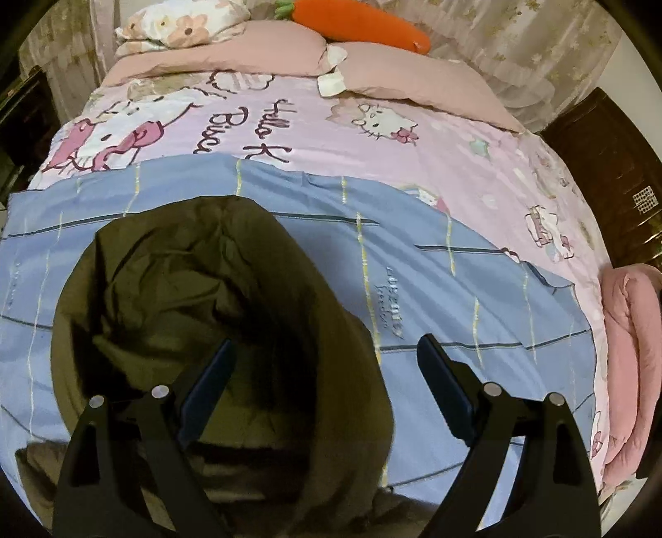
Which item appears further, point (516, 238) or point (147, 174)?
point (516, 238)

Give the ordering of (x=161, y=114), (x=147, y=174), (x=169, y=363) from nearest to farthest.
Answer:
(x=169, y=363)
(x=147, y=174)
(x=161, y=114)

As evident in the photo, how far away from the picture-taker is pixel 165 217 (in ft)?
0.560

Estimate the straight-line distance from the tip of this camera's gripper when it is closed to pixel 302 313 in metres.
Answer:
0.024

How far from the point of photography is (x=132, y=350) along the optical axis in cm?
12.6

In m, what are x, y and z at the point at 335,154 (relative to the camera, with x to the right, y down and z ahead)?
(0.012, -0.184, 0.382)

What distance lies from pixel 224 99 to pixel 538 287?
2.349 ft

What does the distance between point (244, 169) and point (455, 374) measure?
33.5cm

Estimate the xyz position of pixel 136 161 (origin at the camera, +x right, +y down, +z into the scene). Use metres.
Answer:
(-0.311, -0.176, 0.299)

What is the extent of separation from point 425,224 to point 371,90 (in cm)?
38.5

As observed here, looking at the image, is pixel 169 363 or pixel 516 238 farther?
pixel 516 238

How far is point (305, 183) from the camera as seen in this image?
1.055 feet

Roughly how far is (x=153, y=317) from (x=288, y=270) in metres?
0.100

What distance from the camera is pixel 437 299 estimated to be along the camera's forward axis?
0.297 metres

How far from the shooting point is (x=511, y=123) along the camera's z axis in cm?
62.4

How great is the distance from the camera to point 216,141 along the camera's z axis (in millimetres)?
345

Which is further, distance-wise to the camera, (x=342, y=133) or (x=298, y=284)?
(x=342, y=133)

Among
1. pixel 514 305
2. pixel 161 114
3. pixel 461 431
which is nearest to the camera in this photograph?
pixel 461 431

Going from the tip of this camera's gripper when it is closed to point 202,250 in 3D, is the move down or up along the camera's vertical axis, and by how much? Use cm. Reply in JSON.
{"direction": "up", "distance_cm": 5.1}

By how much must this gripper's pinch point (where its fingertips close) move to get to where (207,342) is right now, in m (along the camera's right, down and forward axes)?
(-0.079, 0.011, 0.019)

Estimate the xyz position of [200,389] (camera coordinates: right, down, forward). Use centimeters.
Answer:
(-4.4, 4.1, 7.2)

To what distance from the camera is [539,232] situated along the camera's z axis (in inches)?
16.91

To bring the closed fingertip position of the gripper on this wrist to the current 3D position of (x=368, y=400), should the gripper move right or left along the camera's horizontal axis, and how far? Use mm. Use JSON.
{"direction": "right", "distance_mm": 21}

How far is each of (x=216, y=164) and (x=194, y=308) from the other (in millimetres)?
238

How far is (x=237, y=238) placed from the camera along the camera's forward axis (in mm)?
179

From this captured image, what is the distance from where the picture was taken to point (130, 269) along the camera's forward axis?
0.141 m

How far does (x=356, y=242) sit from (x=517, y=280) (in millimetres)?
290
